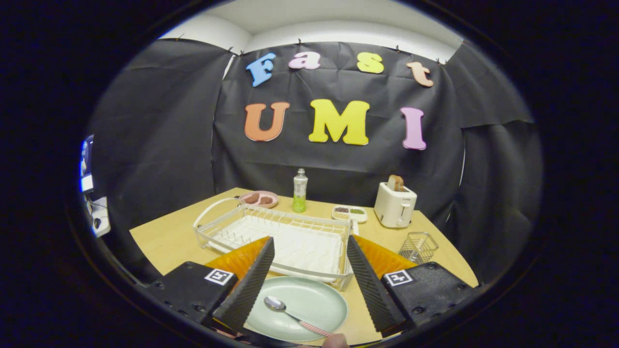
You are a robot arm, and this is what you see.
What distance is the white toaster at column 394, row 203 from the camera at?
~53.2 centimetres
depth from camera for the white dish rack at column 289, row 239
~43.1 centimetres
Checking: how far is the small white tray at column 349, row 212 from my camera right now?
~68.8 centimetres
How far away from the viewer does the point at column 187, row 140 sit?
~68.9 centimetres
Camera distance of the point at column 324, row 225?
~53.6 centimetres
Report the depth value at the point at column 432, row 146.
~75.4 centimetres
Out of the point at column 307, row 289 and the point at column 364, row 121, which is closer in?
the point at column 307, row 289
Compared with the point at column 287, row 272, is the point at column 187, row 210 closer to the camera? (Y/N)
N
